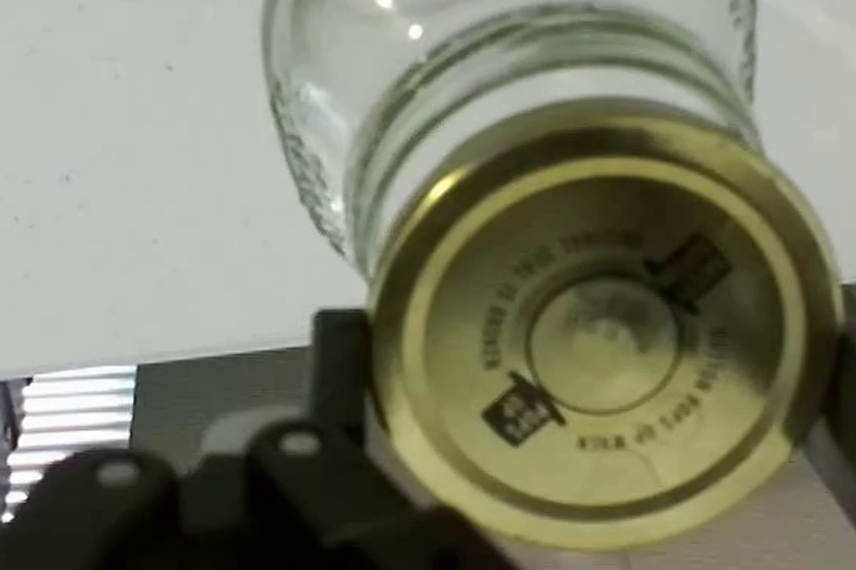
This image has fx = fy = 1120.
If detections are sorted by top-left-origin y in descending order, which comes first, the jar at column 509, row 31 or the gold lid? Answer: the gold lid
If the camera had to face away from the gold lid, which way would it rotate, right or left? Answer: left
